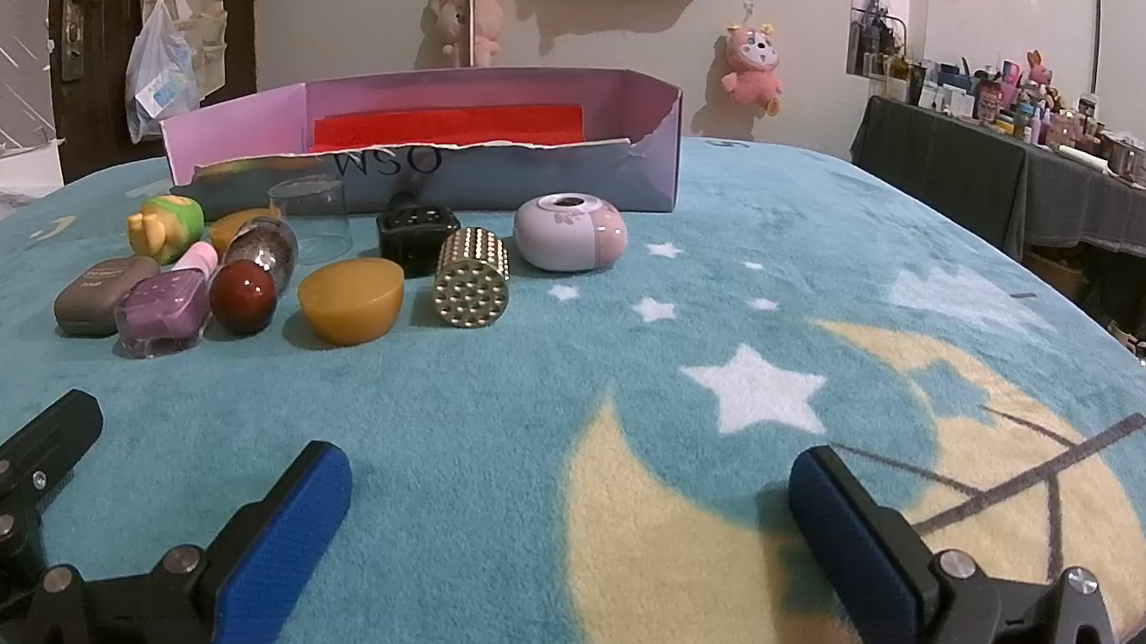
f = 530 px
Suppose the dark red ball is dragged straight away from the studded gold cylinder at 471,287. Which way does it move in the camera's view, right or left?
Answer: left
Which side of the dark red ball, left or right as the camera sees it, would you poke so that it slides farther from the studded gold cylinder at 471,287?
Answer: right
